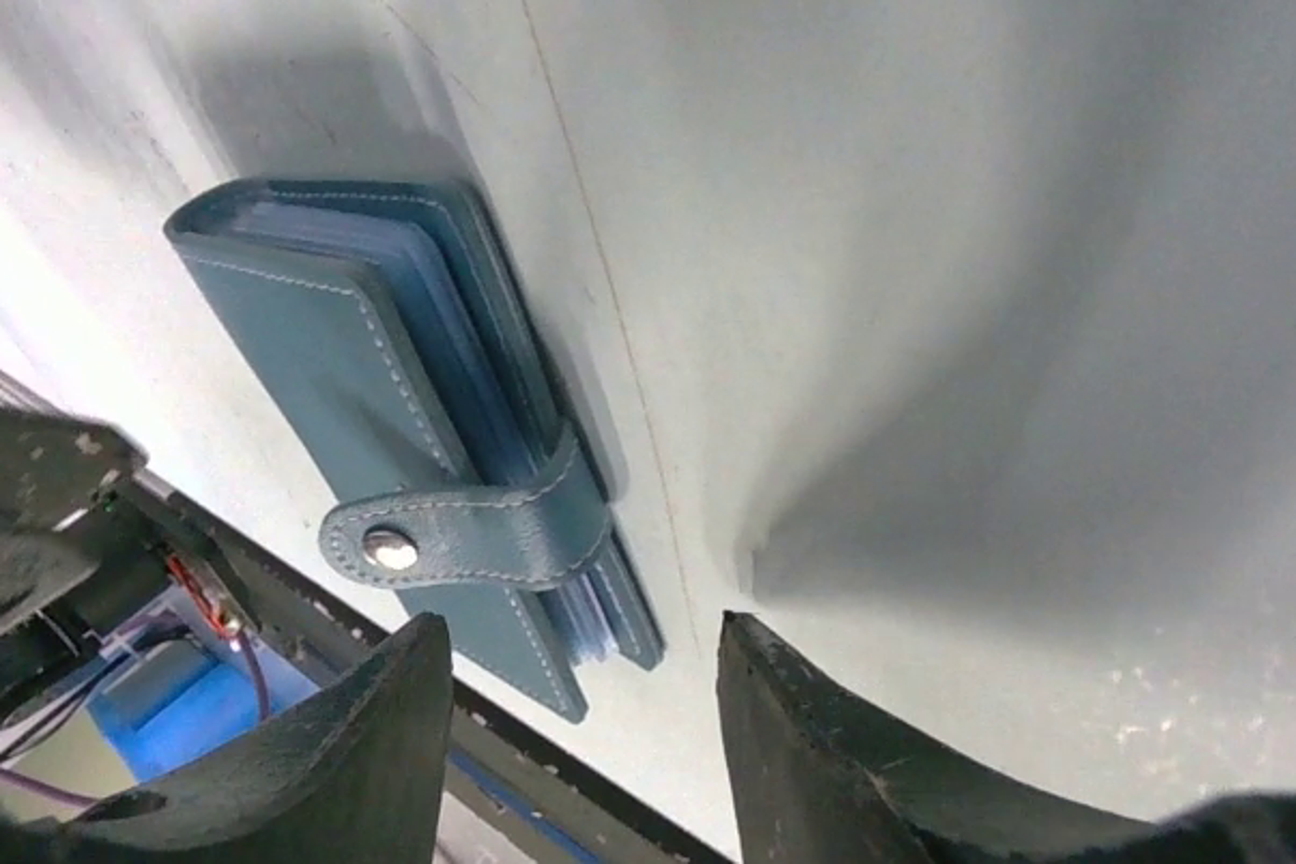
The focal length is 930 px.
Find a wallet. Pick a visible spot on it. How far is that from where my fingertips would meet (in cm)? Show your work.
Where the fingertips would meet: at (584, 626), depth ≈ 14.9 cm
Wallet: at (349, 274), depth ≈ 12.6 cm
Ahead = object depth − fingertip depth = 12.6 − 14.9 = -2.3 cm
Right of the fingertips ≈ -3.2 cm
Down from the fingertips ≈ -5.1 cm
Distance = √(ahead² + right² + down²) = √((-2.3)² + (-3.2)² + (-5.1)²) = 6.4 cm
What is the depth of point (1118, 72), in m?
0.068
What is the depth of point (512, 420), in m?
0.146
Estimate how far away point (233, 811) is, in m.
0.070
